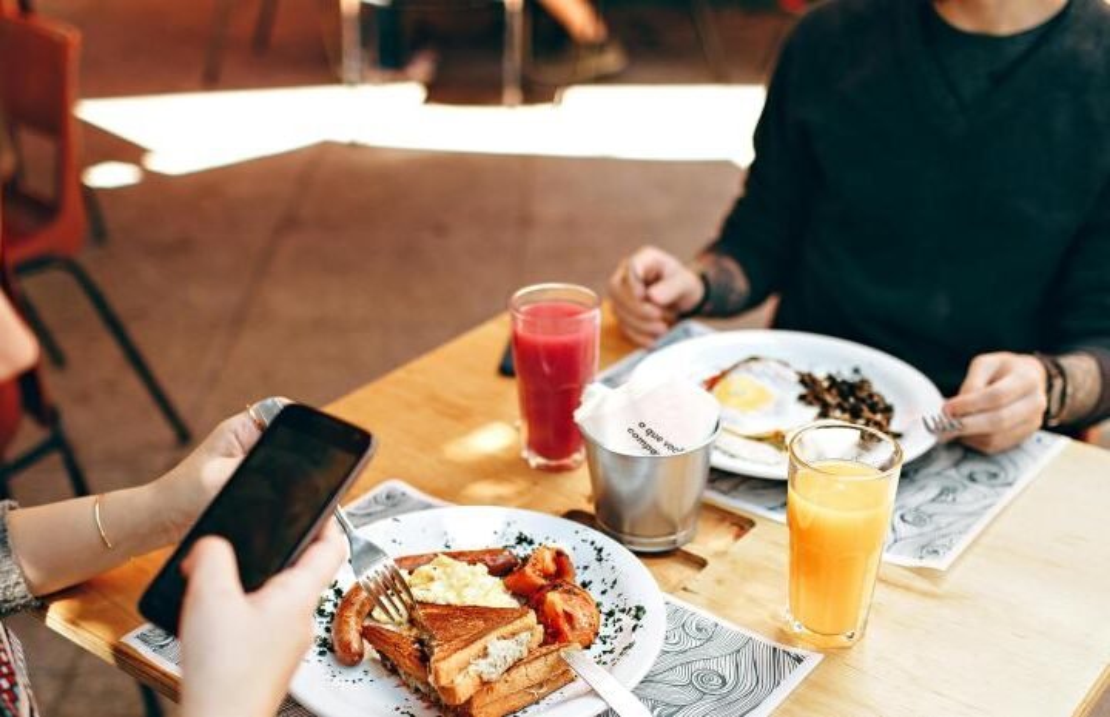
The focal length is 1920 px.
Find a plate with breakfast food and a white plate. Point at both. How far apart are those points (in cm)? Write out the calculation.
Plate with breakfast food: pixel (797, 392), depth ≈ 154.4 cm
White plate: pixel (805, 360), depth ≈ 161.8 cm
Difference across the image ≈ 3.0 cm
Depth difference = 161.8 − 154.4 = 7.4 cm
Total distance = √(difference across the image² + depth difference²) = √(3.0² + 7.4²) = 8.0 cm
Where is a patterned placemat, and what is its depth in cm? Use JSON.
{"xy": [922, 492], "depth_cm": 144.4}
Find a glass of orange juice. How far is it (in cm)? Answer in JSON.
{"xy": [837, 526], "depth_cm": 128.9}
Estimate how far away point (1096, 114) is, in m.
1.639
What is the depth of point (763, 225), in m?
1.839
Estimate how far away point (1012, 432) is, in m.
1.472
